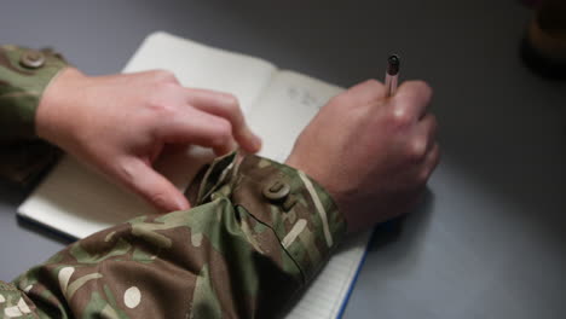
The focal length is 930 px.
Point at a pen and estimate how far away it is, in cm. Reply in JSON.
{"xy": [392, 75], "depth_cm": 66.0}
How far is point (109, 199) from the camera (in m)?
0.723
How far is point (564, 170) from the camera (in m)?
0.741
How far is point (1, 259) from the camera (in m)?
0.715
